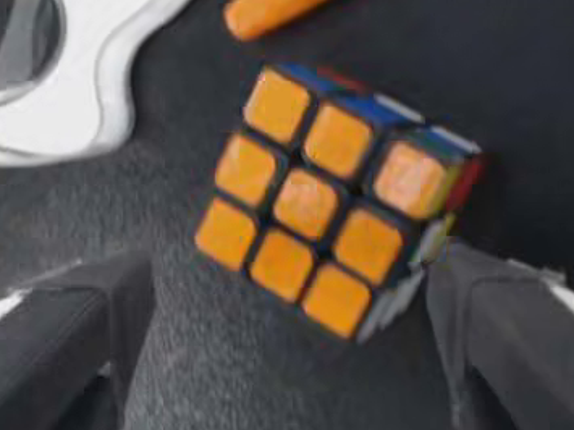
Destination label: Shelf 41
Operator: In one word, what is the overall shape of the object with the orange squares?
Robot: Cube
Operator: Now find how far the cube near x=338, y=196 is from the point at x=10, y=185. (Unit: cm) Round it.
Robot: About 9 cm, straight-line.
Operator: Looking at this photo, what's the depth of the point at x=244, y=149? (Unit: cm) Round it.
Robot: It's 17 cm away.
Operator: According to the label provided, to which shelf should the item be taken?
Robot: Shelf 41
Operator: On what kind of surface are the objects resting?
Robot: A dark, flat surface
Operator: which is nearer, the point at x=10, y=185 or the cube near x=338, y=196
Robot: The cube near x=338, y=196, I think.
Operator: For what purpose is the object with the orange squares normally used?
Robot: It is normally used as a puzzle that is solved by turning its sections until each side shows a single colour.
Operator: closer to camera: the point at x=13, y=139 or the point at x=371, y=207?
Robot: the point at x=371, y=207
